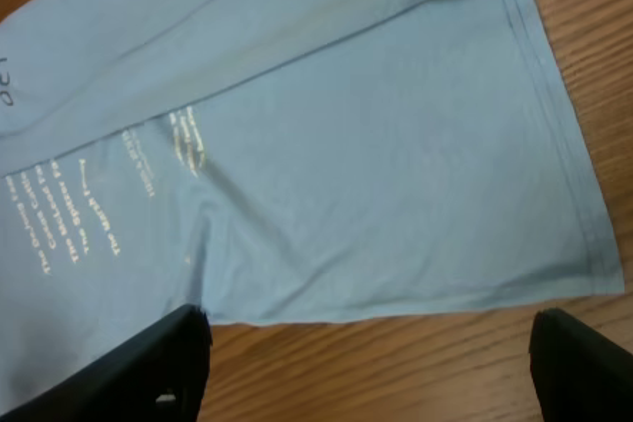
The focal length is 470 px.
Straight-line range from the fingertips to the blue T-shirt seen at (253,133): 10 in.
